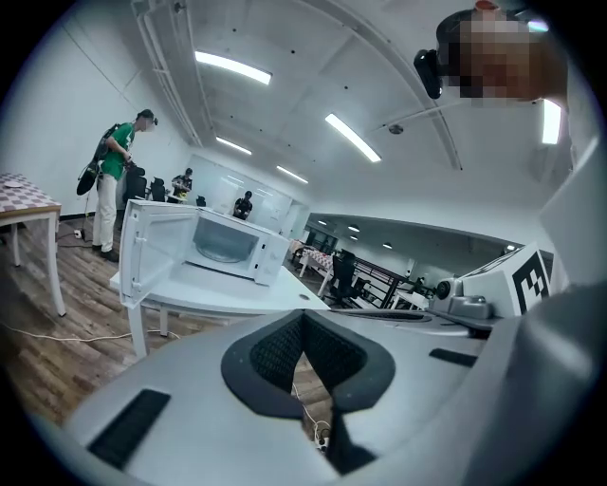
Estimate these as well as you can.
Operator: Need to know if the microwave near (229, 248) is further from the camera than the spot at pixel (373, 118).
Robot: no
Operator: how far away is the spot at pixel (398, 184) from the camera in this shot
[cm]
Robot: approximately 304.9cm
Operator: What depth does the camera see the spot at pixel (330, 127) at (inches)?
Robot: approximately 116.5in
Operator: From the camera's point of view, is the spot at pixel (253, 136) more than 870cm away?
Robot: no
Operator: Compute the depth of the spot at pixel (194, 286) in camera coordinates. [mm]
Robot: approximately 431mm
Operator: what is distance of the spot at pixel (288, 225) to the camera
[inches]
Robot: approximately 240.5in
